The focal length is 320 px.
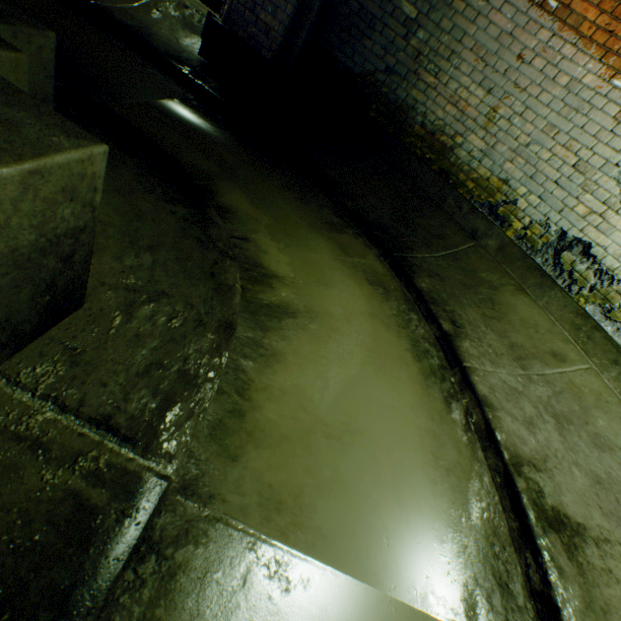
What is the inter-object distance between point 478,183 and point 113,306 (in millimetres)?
4151

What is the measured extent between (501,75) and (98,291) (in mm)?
4466

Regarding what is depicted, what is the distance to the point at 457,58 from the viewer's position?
3.60 metres

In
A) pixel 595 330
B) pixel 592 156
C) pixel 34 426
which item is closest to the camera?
pixel 34 426

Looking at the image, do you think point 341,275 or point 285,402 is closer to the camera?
point 285,402

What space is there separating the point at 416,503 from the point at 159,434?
1154 mm

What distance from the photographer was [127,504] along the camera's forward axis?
782 millimetres

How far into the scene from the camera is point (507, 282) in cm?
338

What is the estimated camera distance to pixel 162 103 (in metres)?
2.74

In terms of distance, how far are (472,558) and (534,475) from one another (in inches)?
28.7

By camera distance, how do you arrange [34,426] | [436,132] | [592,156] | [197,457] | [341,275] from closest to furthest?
[34,426]
[197,457]
[341,275]
[592,156]
[436,132]

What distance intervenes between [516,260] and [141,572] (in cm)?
400

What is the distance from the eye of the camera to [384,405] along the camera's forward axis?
5.66ft

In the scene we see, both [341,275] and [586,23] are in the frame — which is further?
[586,23]

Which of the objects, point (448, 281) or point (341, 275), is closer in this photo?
point (341, 275)

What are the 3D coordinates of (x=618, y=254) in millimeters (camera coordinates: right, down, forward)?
(2820, -509, 2895)

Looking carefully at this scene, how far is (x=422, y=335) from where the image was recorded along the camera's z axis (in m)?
2.50

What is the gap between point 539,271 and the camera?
331cm

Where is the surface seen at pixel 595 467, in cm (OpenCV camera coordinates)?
(186, 102, 206)

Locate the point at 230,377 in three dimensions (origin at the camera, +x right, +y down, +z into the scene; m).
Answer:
(-0.34, 0.28, 1.33)

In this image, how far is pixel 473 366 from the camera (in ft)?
7.63

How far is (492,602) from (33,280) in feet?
6.41

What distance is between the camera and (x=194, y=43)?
3.73 meters
